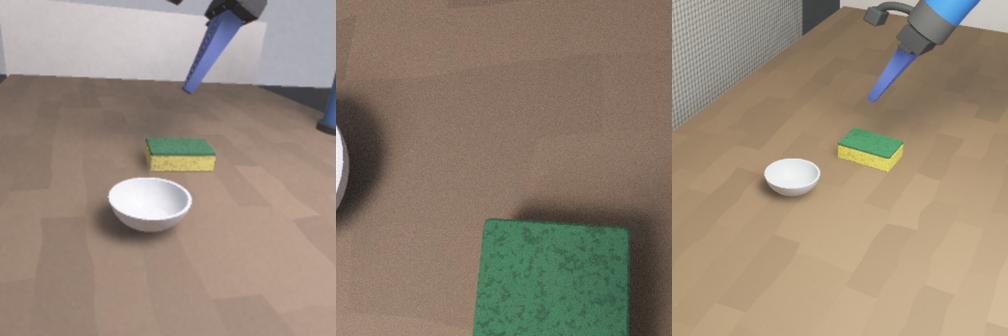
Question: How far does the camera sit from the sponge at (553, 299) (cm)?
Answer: 19.4

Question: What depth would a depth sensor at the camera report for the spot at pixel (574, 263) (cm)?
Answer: 19.6

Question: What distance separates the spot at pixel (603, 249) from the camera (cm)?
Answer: 19.5

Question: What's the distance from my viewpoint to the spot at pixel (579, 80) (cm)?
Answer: 25.1

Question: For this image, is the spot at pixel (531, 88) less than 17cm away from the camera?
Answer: nope

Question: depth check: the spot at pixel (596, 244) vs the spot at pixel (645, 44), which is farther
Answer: spot at pixel (645, 44)

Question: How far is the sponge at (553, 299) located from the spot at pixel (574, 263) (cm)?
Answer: 1.7

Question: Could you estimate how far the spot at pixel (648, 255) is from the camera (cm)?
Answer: 22.0

